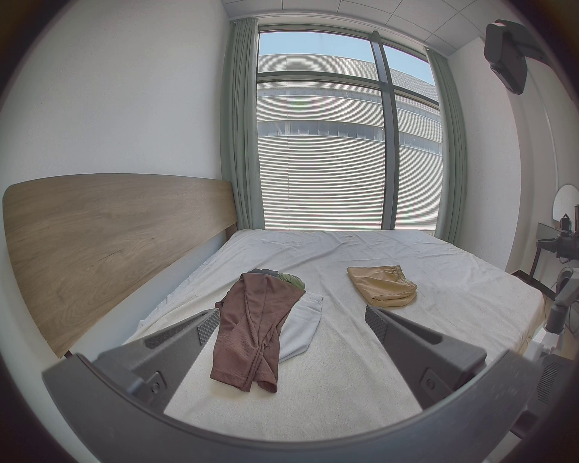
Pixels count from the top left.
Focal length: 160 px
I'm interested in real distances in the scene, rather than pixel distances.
1. Straight-line distance, the point at [268, 205] to the point at [415, 212]?
~165 centimetres
2. Straight-line distance, the point at [248, 149] to the point at [224, 203]?
~53 centimetres
3. Straight-line distance, the point at [165, 297] to the point at [314, 345]?
~62 centimetres
